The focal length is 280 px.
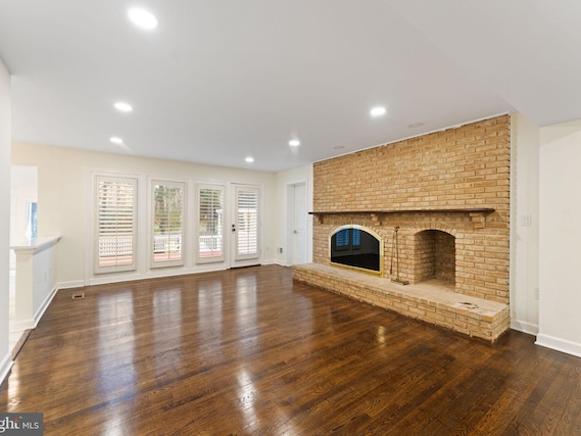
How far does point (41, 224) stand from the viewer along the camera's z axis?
4.84 metres

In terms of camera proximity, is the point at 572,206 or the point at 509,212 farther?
the point at 509,212

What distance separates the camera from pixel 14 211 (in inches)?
323

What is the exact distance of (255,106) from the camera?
10.1 ft

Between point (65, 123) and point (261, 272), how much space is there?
4.27m

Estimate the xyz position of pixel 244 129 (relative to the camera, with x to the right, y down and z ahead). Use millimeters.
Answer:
(-626, -1221, 3847)

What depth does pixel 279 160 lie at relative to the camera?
19.5ft

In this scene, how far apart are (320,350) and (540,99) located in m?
2.83

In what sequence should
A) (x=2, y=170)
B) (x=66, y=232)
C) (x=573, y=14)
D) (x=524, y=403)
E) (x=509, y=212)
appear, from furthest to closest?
(x=66, y=232) → (x=509, y=212) → (x=2, y=170) → (x=524, y=403) → (x=573, y=14)

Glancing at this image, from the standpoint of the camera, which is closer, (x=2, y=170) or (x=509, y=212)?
(x=2, y=170)

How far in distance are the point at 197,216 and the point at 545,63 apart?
19.7 ft

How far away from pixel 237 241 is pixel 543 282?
569 cm

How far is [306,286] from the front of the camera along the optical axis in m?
5.07

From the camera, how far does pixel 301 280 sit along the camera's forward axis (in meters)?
5.33

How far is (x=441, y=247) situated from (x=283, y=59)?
3.65 meters

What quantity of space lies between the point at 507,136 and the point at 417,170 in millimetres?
1135

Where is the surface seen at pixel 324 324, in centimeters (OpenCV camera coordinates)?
(40, 126, 328)

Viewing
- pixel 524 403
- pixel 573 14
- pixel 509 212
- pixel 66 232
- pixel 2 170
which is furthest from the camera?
pixel 66 232

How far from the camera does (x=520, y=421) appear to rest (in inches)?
66.8

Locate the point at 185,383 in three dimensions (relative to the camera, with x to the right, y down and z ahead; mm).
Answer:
(-800, 1264, 2152)

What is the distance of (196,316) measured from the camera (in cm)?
359

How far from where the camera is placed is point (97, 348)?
2.73 m

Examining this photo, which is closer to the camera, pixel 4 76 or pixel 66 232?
pixel 4 76
